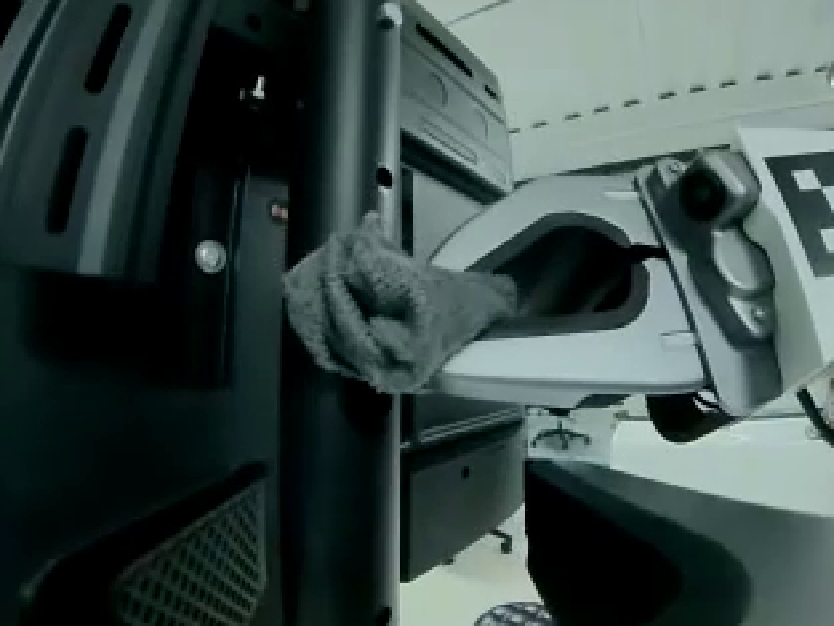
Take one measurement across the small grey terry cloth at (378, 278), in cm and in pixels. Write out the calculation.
Actual size ≈ 4.7 cm
Edges: (340, 233), (446, 360)
Size in the image = √((446 − 340)² + (360 − 233)²) = 165 px
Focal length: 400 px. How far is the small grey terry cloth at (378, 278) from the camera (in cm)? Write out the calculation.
Depth = focal length × actual size ÷ size in the image = 400 × 4.7 ÷ 165 = 11.4 cm
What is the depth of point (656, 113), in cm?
270.9
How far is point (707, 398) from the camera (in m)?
0.117
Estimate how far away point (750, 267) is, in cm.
11.5
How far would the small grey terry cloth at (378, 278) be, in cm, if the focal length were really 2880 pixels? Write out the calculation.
Depth = focal length × actual size ÷ size in the image = 2880 × 4.7 ÷ 165 = 82.0 cm
